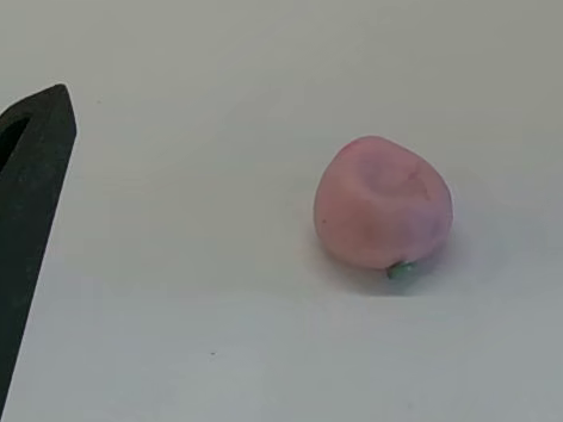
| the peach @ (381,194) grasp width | 5.8 cm. |
